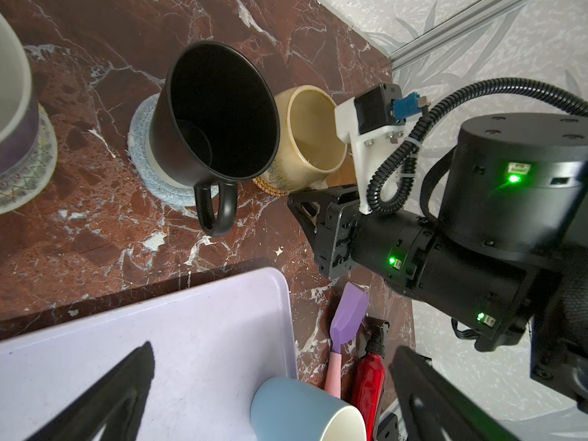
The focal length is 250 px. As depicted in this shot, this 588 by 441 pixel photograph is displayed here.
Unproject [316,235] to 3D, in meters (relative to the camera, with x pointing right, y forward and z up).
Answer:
(0.019, 0.219, -0.012)

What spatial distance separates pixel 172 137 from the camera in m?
0.149

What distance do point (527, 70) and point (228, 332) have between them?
0.705 m

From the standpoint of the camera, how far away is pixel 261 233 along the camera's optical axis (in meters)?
0.315

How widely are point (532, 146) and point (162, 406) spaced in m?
0.310

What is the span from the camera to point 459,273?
16.9 cm

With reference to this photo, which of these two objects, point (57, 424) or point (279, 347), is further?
point (279, 347)

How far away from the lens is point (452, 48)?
1.995ft

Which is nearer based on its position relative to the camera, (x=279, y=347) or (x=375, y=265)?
(x=375, y=265)

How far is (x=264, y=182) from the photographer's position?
0.290 metres

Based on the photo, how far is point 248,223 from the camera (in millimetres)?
301

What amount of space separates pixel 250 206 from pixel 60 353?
21.0 cm

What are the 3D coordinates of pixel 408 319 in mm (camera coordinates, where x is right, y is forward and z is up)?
(258, 593, -211)

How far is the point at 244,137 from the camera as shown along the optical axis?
221 mm

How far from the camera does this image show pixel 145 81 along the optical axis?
22.8cm

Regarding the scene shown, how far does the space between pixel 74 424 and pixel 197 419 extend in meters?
0.232
